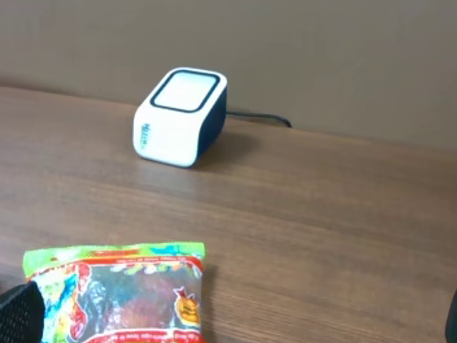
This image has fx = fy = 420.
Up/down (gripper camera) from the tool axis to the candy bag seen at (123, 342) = down
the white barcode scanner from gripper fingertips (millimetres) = 424
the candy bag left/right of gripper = left
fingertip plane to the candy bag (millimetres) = 110
